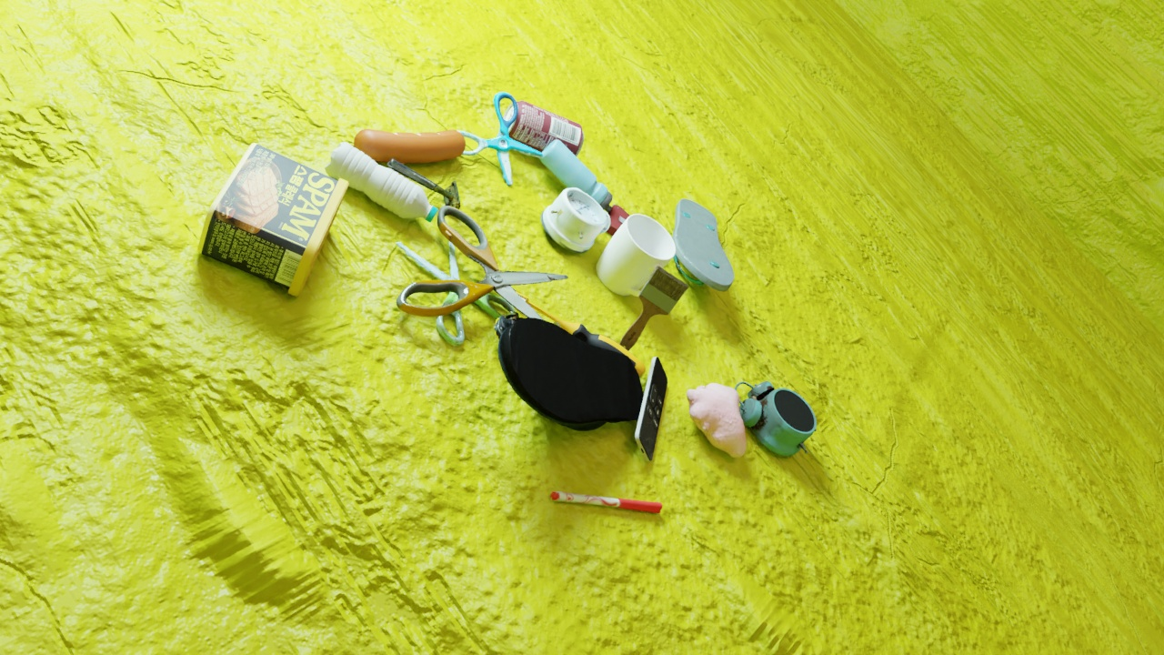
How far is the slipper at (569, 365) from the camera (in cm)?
92.9
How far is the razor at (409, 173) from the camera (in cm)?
103.3
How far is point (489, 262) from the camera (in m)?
0.972
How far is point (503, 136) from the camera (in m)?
1.162
